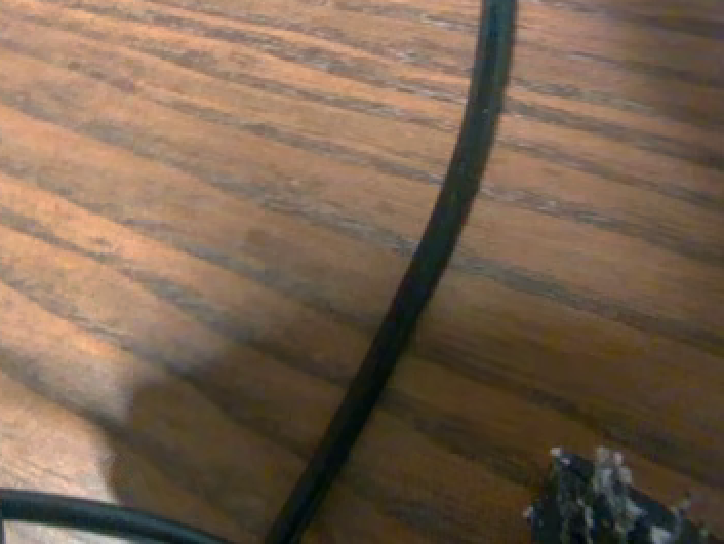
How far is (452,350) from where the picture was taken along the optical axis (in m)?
0.109

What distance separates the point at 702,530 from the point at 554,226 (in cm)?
4.7

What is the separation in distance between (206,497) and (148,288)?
3.9 cm

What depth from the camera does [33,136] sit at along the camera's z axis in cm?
12.7

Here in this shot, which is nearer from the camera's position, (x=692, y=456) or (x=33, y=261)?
(x=692, y=456)

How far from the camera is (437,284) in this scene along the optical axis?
11.1cm

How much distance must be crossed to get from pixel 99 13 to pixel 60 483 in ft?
0.305

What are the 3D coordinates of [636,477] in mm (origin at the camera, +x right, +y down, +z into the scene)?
(39, 30, 103)

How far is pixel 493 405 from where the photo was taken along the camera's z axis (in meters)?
0.107

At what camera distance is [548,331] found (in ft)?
0.354

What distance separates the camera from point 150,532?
0.109 m

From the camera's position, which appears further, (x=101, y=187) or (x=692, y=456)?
(x=101, y=187)

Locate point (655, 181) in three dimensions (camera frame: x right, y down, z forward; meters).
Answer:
(0.044, -0.014, 0.110)

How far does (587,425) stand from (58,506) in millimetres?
90

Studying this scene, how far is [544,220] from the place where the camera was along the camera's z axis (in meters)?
0.111

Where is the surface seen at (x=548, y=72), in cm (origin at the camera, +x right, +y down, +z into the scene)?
(3.0, -3.2, 11.5)

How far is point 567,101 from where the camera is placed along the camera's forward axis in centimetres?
11.4

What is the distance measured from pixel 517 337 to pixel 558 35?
1.97 inches

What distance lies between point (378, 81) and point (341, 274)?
1.36 inches

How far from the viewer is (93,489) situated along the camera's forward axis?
0.113m
